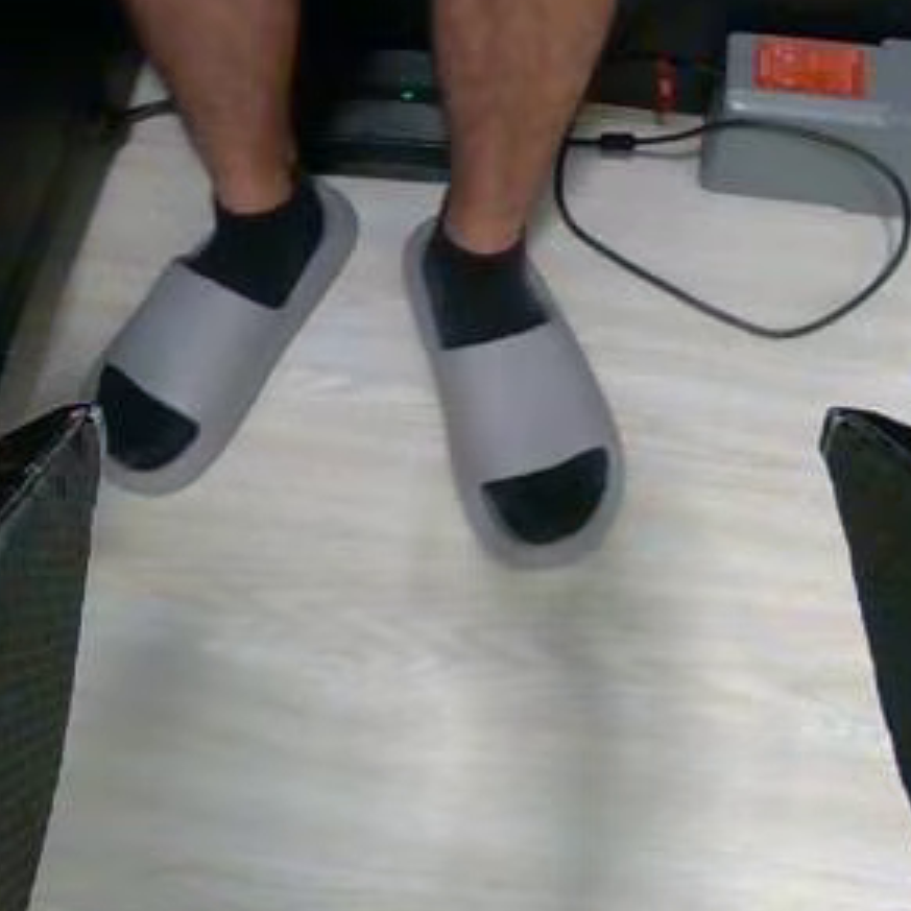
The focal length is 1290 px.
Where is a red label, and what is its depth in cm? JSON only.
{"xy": [821, 67], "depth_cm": 87.3}
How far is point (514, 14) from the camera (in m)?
0.641
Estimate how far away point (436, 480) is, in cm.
84.9
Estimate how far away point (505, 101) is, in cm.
70.1
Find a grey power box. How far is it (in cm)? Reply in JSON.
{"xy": [896, 98], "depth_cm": 85.9}
